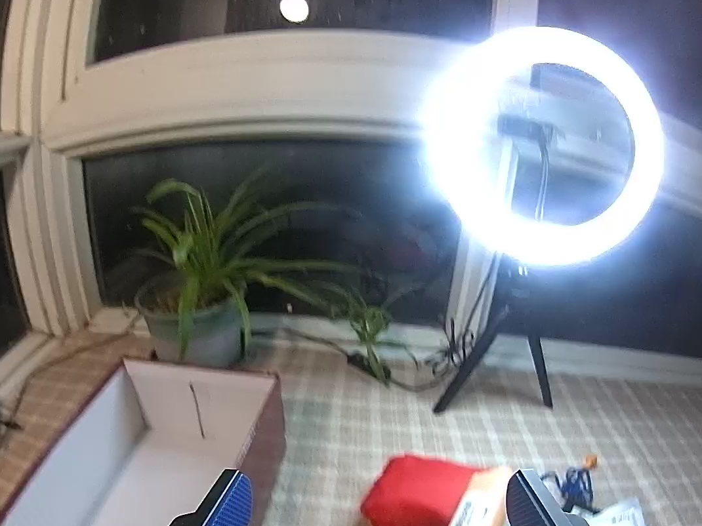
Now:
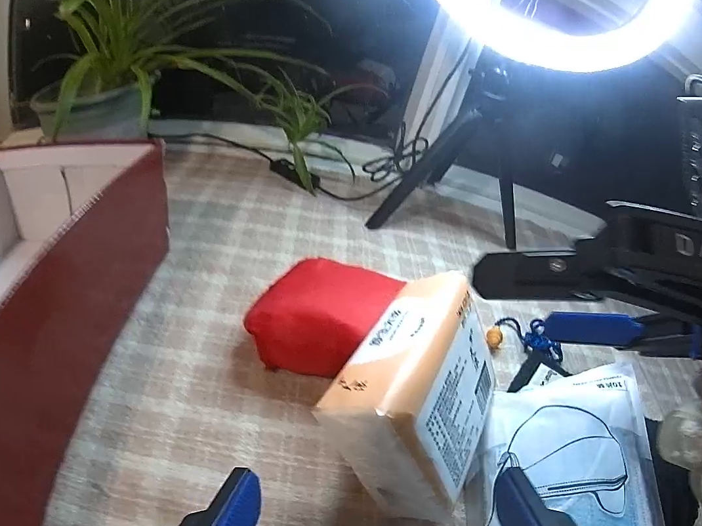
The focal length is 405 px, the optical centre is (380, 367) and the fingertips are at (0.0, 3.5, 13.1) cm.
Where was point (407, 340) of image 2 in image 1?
[478, 524]
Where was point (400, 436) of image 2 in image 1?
out of view
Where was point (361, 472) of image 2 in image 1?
out of view
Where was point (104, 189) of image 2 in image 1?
[255, 426]
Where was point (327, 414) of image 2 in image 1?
out of view
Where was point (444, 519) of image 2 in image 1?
out of view
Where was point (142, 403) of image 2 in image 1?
out of view
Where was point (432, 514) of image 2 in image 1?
out of view
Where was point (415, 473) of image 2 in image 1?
out of view
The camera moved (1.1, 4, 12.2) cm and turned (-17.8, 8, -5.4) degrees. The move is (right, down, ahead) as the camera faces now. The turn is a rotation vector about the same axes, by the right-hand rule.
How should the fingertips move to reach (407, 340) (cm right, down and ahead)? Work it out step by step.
Same point in image 1: (478, 524)
Lens distortion: too large to triangulate
Depth by eye ≈ 17.8 cm
Right of the camera = (x − centre x) × depth / focal length = (407 − 380) × 17.8 / 405 = 1.2 cm
Down from the camera = (y − centre y) × depth / focal length = (340 − 367) × 17.8 / 405 = -1.2 cm
From the fingertips = (right, down, depth) − fingertips = (1.2, -1.2, 17.8) − (0.0, 3.5, 13.1) = (1.2, -4.7, 4.7) cm
Between the fingers? no
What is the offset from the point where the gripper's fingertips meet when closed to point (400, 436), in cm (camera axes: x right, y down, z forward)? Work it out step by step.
Same point in image 1: out of view, so can't triangulate
Depth by eye ≈ 15.7 cm
Right of the camera = (x − centre x) × depth / focal length = (400 − 380) × 15.7 / 405 = 0.8 cm
Down from the camera = (y − centre y) × depth / focal length = (436 − 367) × 15.7 / 405 = 2.7 cm
From the fingertips = (right, down, depth) − fingertips = (0.8, 2.7, 15.7) − (0.0, 3.5, 13.1) = (0.8, -0.8, 2.6) cm
Between the fingers? no
